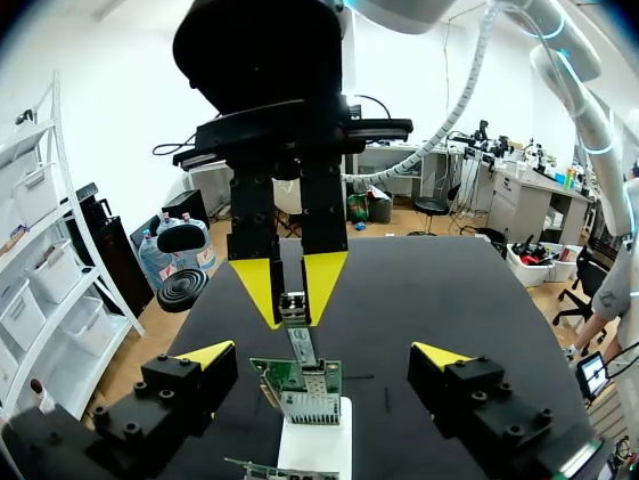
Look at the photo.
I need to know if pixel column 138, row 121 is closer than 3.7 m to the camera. Yes
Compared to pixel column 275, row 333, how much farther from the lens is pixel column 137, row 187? 1.37 m
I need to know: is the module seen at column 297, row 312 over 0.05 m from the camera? Yes
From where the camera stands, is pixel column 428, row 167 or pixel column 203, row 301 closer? Pixel column 203, row 301
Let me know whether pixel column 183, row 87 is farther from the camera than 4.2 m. No
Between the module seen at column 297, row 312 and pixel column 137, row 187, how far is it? 2.38 m
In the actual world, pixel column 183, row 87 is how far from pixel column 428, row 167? 3.05 m
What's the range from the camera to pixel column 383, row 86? 2.26 m
